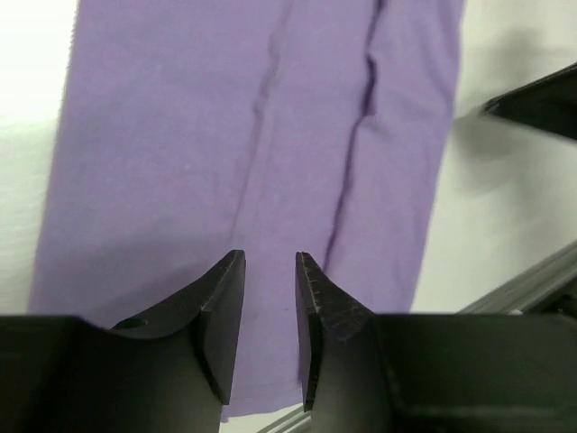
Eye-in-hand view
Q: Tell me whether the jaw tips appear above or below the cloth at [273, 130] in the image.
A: below
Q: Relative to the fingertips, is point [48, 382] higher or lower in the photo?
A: lower
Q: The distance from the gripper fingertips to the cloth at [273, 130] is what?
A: ~9.5 cm
